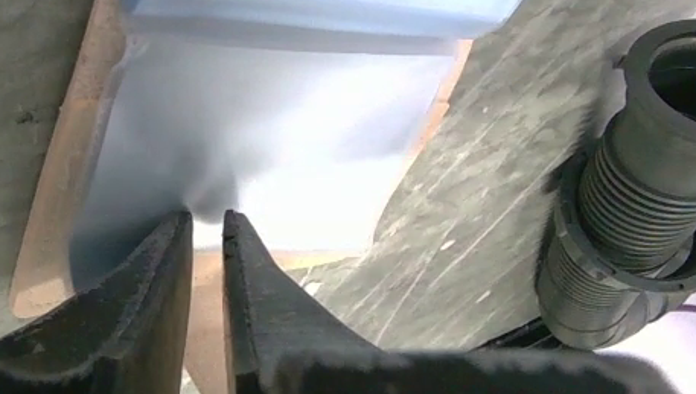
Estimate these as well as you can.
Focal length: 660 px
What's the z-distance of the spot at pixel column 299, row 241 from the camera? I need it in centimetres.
around 17.1 centimeters

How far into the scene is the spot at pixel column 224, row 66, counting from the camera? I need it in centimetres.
around 11.5 centimeters

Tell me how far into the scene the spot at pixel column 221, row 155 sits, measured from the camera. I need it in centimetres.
around 13.2 centimeters

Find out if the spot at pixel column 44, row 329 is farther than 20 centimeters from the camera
nope

